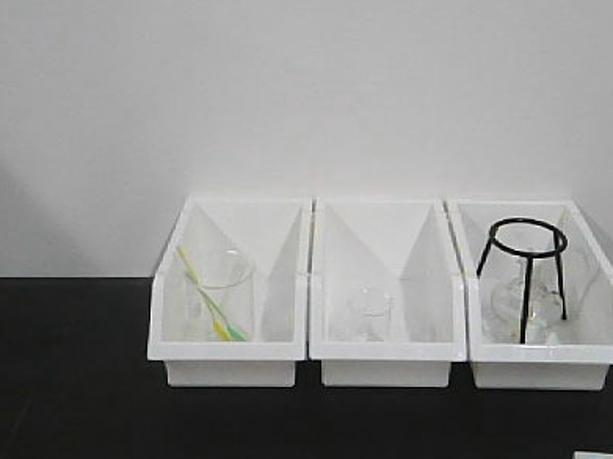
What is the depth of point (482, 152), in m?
0.909
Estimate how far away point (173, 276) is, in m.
0.801
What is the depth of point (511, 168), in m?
0.916
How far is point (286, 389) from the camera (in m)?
0.790
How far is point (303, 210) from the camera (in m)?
0.928
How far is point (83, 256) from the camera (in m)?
0.975
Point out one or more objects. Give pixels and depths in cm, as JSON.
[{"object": "large clear glass beaker", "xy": [215, 284], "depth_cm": 95.3}, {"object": "small clear glass beaker", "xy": [372, 290], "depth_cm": 96.1}]
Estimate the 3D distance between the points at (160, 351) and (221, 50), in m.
0.337
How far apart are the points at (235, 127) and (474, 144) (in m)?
0.280
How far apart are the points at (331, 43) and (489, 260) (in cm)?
32.8
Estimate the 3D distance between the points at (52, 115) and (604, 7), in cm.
63.8
